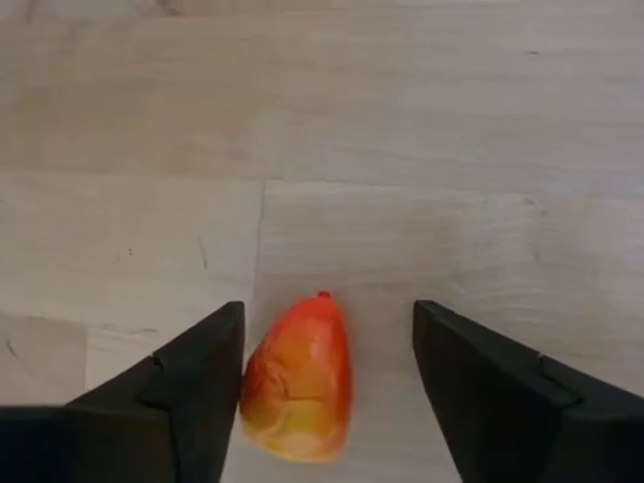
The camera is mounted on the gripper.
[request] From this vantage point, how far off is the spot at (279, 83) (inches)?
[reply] approximately 4.7 in
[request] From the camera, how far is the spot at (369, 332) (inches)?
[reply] approximately 4.4 in
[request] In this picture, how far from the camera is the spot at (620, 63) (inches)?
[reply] approximately 4.1 in
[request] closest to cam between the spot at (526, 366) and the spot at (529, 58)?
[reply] the spot at (526, 366)
